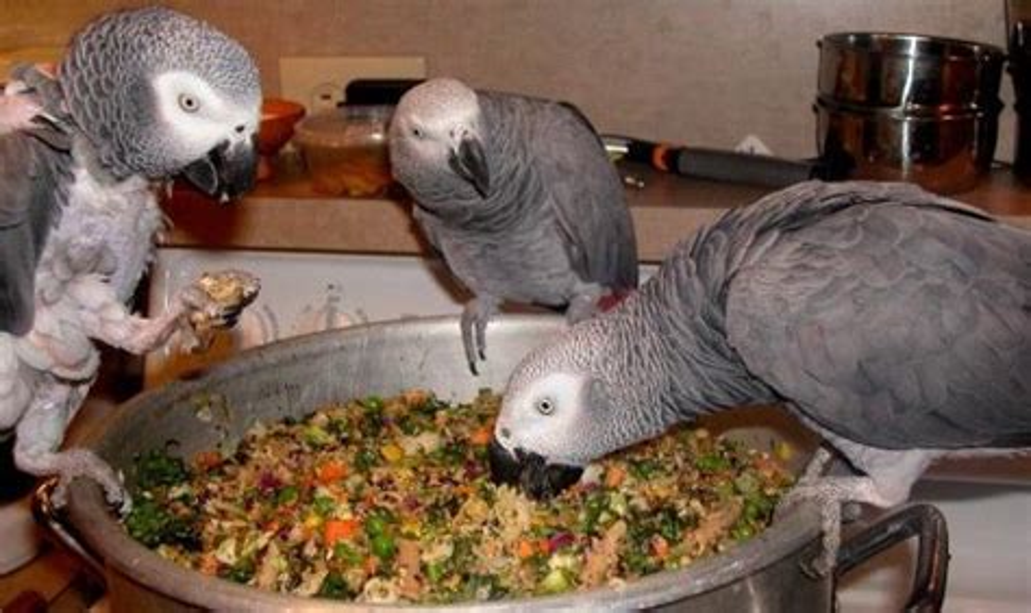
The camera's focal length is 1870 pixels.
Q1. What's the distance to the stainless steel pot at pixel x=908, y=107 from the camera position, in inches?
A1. I'd say 68.5 in.

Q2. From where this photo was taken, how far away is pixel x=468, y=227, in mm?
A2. The depth is 1701 mm.

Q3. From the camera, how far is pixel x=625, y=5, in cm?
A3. It's roughly 192.6 cm from the lens.

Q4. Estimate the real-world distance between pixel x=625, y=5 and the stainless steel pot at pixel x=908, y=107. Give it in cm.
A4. 33.7 cm

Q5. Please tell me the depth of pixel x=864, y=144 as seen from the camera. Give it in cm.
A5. Its depth is about 176.7 cm.

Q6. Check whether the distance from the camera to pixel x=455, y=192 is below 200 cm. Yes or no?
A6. yes

